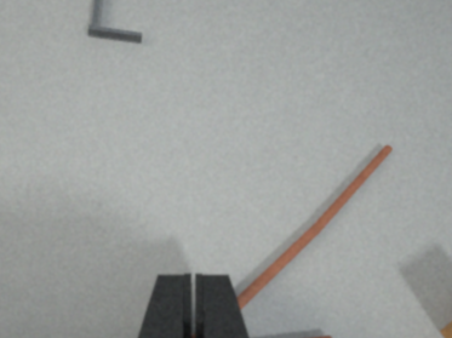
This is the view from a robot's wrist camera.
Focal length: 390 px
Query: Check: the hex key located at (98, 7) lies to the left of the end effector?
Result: Yep.
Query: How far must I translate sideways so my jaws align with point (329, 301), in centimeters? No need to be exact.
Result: About 4 cm to the right.
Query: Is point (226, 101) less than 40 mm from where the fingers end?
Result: Nope.
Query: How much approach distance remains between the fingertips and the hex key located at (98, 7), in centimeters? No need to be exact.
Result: Around 10 cm forward.
